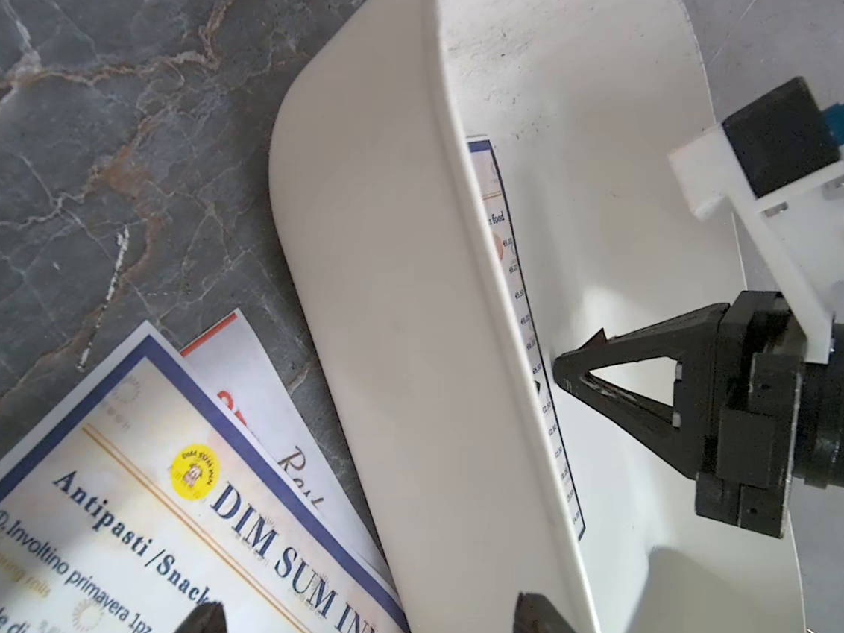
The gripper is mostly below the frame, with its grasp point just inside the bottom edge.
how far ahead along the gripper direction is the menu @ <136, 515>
2.6 cm more.
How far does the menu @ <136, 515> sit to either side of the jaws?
5.5 cm left to line up with the menu @ <136, 515>.
